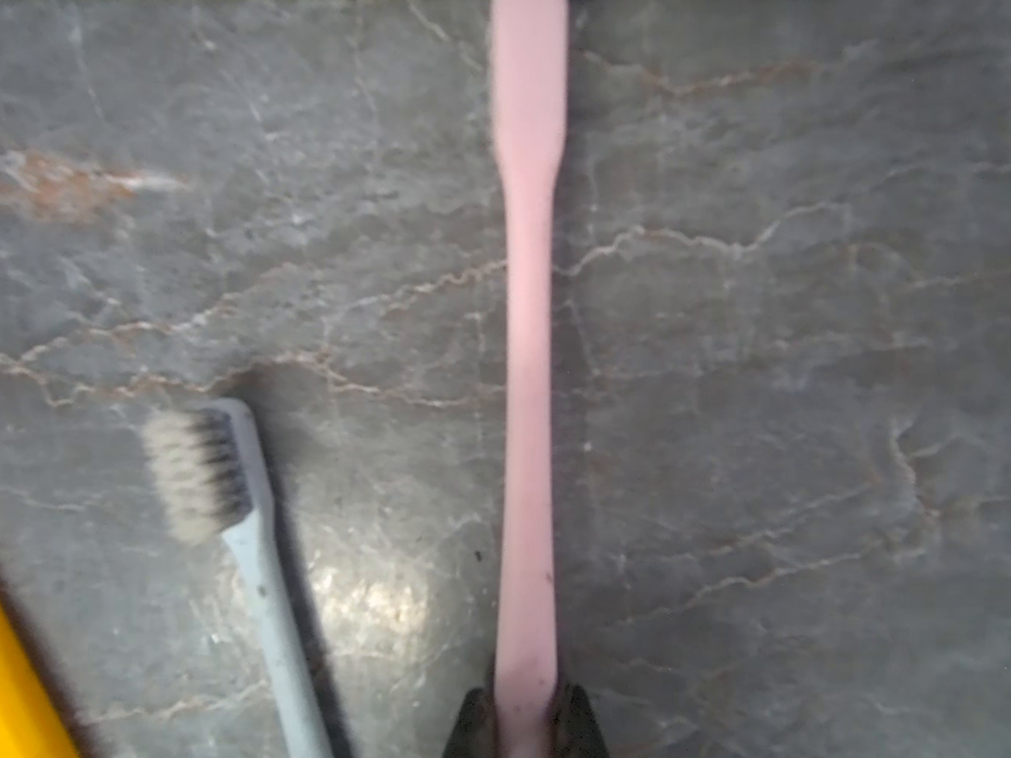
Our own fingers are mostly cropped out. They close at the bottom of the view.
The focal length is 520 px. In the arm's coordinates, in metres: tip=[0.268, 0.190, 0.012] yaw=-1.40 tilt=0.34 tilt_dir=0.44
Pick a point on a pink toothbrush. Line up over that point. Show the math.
Pink toothbrush: at (525, 664)
Going straight down, the gripper lands at: (519, 724)
Error right in the image: about 0.002 m
Error up in the image: about 0.015 m
Image right, in the arm's axes = (cos(yaw), sin(yaw)) = (cos(-1.40), sin(-1.40)) = (0.170, -0.985)
Image up, in the arm's axes = (-sin(yaw), cos(yaw)) = (0.985, 0.170)
Move = error right * image right + error up * image up = 0.002 * (0.170, -0.985) + 0.015 * (0.985, 0.170) = (0.015, 0.001) m
Goal = tip + move = (0.268, 0.190) + (0.015, 0.001) = (0.283, 0.191) m
Length of the move = sqrt(0.015^2 + 0.001^2) = 0.015 m
Lined up before moving (within 0.02 m)? 0.015 < 0.02, so yes
